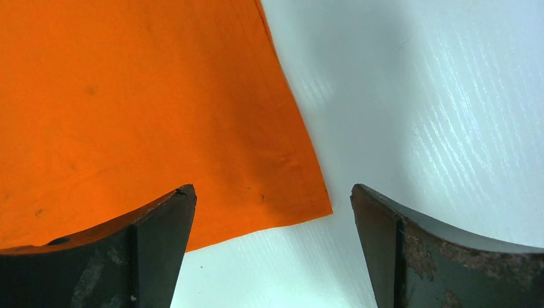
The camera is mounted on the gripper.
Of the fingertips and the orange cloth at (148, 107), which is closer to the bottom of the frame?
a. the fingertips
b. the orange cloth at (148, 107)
a.
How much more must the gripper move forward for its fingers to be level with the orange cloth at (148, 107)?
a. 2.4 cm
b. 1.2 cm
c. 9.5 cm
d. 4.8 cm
c.
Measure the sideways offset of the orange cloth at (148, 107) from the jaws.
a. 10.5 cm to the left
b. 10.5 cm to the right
a.
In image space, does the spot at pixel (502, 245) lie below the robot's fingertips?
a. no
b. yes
b.
